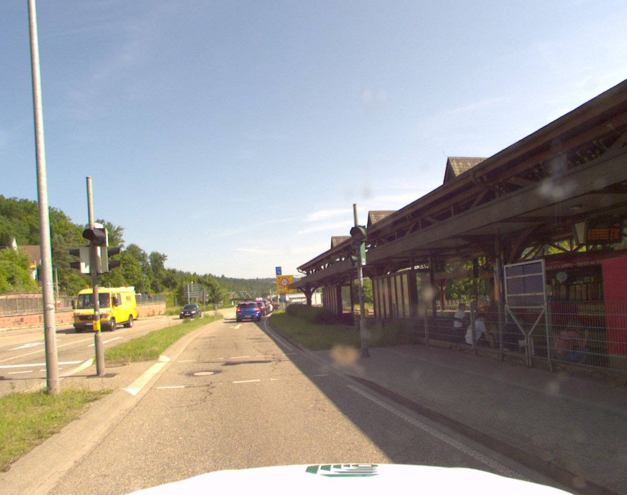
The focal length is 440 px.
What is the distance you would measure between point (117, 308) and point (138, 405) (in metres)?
24.2

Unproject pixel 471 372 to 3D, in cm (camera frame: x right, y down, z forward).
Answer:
(299, 234, 801)

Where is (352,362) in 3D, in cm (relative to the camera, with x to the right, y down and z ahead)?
(90, 262, 989)

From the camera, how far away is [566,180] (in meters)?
7.01

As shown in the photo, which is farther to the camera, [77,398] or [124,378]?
[124,378]

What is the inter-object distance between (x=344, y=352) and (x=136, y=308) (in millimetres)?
24980

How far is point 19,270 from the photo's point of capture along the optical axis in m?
46.6

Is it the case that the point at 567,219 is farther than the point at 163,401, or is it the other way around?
the point at 567,219

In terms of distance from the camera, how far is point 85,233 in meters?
10.3

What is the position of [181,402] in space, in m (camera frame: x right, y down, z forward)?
(-2.07, 2.42, 6.89)

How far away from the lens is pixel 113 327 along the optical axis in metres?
27.7

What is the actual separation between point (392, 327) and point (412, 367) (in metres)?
5.41

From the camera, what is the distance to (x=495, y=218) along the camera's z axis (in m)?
8.83

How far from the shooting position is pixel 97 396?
22.4 feet

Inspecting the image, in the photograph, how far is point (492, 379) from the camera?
710 cm

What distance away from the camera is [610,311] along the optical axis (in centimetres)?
687

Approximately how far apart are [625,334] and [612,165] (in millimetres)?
2554

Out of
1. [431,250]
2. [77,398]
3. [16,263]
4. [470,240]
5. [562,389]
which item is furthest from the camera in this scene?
[16,263]

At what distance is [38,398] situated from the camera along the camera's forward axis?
268 inches

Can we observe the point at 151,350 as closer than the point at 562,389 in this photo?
No

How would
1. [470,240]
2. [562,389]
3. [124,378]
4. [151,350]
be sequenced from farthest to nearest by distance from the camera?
1. [151,350]
2. [470,240]
3. [124,378]
4. [562,389]

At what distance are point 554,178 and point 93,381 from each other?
9385 mm

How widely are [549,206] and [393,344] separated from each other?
6482 millimetres
